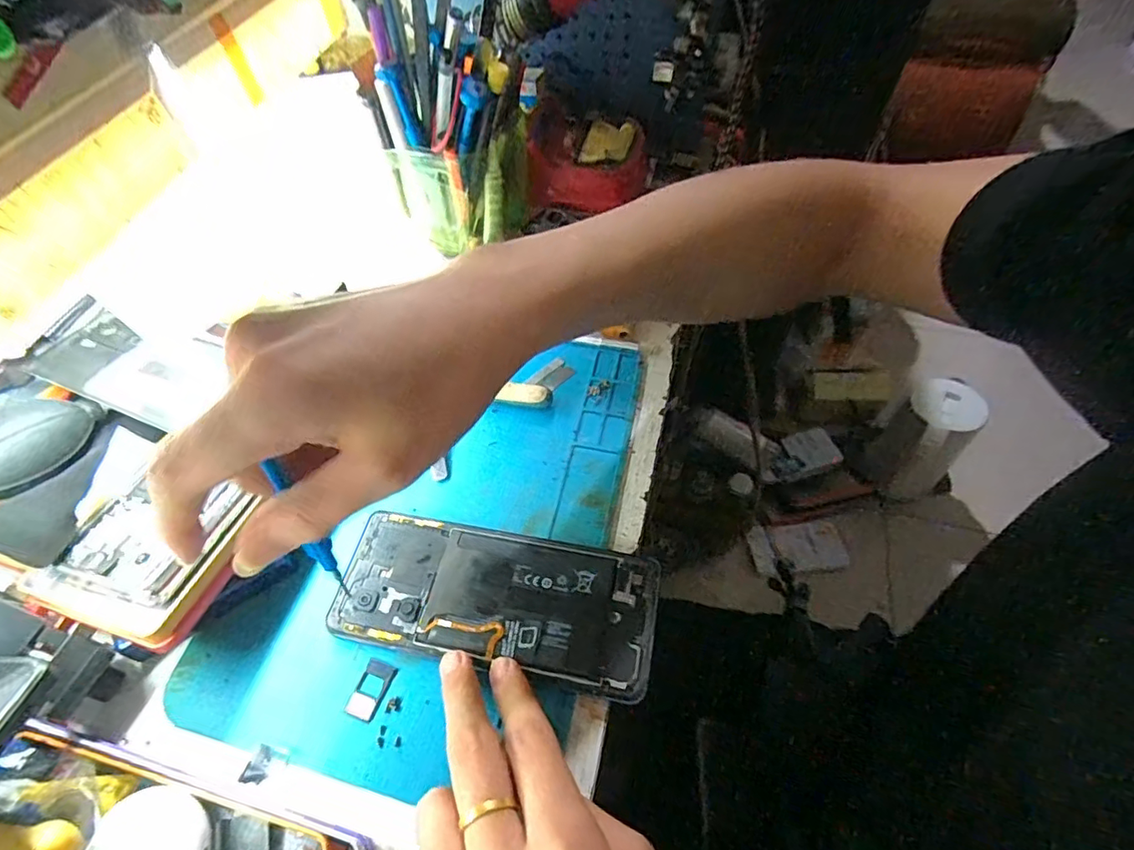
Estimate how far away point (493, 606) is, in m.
0.28
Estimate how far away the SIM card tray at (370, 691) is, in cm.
26.9
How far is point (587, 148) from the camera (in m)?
0.41
